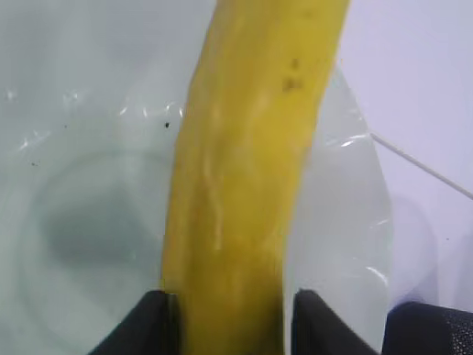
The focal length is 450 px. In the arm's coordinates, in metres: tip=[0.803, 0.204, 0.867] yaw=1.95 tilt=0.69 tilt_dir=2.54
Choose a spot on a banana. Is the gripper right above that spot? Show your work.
Banana: pixel (265, 64)
Going straight down, the gripper lands at: (232, 324)
Gap right in the image ~ -0.005 m (measured in the arm's xy plane; from this camera angle, the point appears right of the landing spot)
Gap up in the image ~ 0.064 m
Image right, in the arm's axes = (cos(yaw), sin(yaw)) = (cos(1.95), sin(1.95)) = (-0.370, 0.929)
Image up, in the arm's axes = (-sin(yaw), cos(yaw)) = (-0.929, -0.370)
Move = gap right * image right + gap up * image up = -0.005 * (-0.370, 0.929) + 0.064 * (-0.929, -0.370) = (-0.058, -0.028) m
Target = tip + move = (0.803, 0.204) + (-0.058, -0.028) = (0.745, 0.176) m
Length of the move = sqrt((-0.058)**2 + (-0.028)**2) = 0.064 m
Lined up (within 0.02 m)? 0.064 >= 0.02, so no
